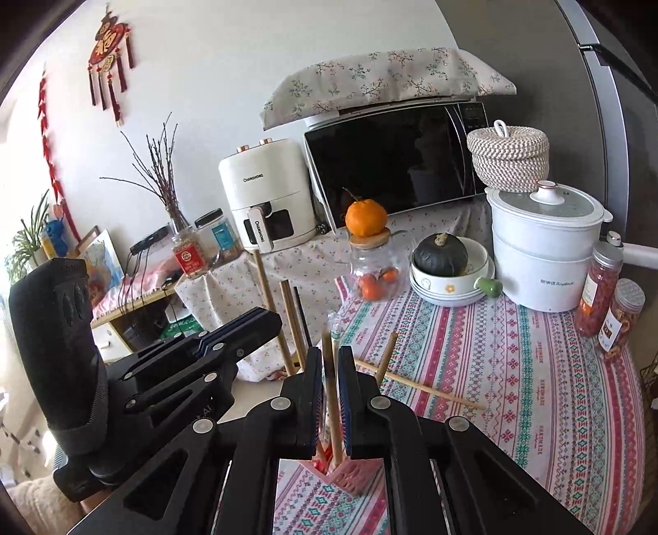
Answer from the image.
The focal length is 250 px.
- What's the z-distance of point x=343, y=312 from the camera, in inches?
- 20.4 inches.
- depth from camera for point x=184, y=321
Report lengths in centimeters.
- 82.7 centimeters.
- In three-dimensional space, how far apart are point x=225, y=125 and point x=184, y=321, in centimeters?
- 72.7 centimeters.
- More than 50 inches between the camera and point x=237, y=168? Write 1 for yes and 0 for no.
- 0
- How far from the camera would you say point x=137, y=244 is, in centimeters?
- 87.0 centimeters.
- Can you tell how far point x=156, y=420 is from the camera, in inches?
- 3.3 inches.
